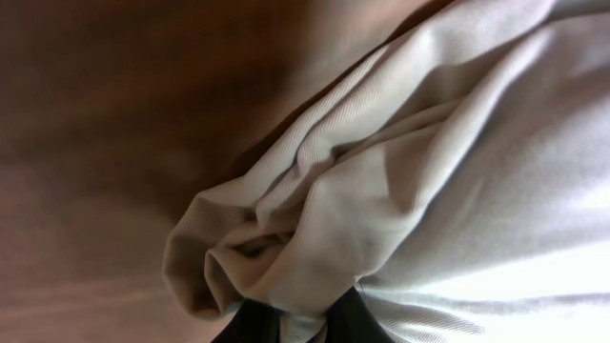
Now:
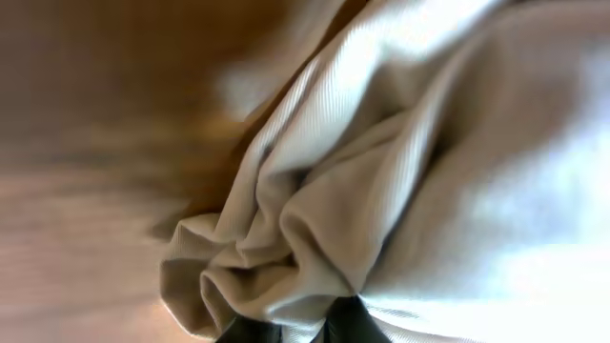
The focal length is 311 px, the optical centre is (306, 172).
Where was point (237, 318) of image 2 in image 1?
on the gripper
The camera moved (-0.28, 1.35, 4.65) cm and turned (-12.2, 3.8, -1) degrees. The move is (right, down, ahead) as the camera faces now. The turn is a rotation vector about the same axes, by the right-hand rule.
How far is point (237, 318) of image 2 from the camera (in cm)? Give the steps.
Match in image 1: it moves with the camera, so can't triangulate
Depth by eye ≈ 6.2 cm
